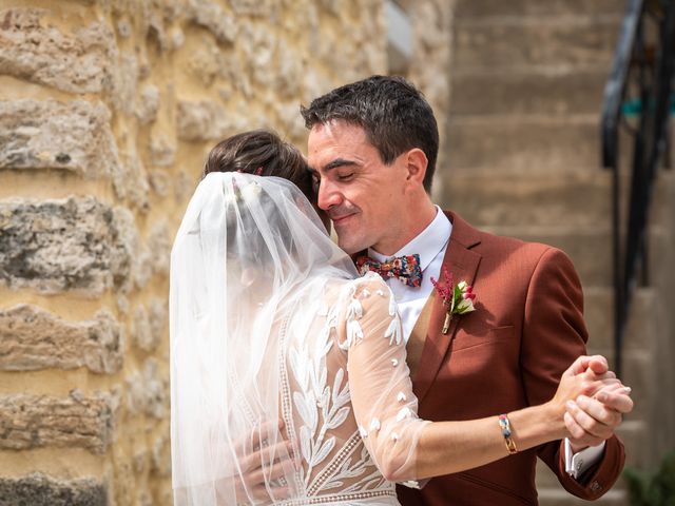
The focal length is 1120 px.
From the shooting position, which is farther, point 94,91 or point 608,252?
point 608,252

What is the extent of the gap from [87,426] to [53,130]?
82 centimetres

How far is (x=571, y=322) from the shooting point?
2688 millimetres

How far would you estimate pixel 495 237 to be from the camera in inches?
112

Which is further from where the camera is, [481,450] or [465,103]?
[465,103]

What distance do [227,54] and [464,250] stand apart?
1.74 metres

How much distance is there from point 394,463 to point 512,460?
1.78ft

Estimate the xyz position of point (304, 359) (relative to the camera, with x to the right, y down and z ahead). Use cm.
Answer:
(-7, 23, 240)

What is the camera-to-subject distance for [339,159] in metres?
2.65

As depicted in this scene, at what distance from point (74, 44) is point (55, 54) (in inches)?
2.4

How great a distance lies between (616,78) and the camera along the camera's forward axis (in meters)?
5.59

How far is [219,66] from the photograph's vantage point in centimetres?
413

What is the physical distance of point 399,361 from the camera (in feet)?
7.70

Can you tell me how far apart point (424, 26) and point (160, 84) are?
3.57 metres

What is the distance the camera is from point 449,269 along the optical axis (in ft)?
9.06

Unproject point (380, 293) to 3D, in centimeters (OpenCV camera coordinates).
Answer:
(9, 9, 239)

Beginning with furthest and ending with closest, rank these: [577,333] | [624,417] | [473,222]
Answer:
[473,222] > [624,417] > [577,333]

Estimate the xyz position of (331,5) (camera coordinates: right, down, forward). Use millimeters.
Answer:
(-28, -1186, 5371)

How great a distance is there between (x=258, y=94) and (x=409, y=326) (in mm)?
2046

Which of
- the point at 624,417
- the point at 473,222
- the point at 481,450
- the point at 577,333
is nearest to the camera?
the point at 481,450

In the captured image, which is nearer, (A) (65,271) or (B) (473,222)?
(A) (65,271)

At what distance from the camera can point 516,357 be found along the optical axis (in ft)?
8.66

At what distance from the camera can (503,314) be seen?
264 centimetres
